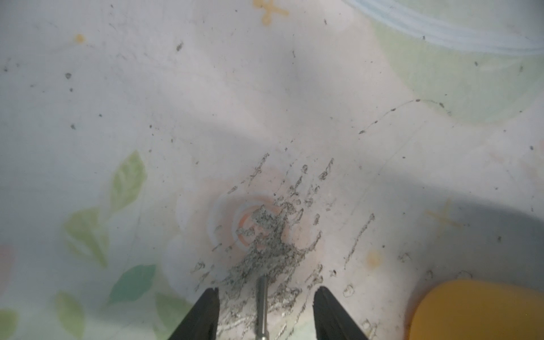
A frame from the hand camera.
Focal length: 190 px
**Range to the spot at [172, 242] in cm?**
11.0 cm

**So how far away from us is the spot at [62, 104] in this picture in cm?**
10.3 cm

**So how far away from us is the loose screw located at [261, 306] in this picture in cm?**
11.7 cm

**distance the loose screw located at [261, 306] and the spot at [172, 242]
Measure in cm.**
6.4 cm

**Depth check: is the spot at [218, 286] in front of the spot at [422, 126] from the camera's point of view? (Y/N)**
Y

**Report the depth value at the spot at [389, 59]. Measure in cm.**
13.8 cm

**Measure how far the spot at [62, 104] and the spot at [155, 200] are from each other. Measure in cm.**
6.9 cm

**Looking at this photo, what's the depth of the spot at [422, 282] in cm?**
13.6 cm

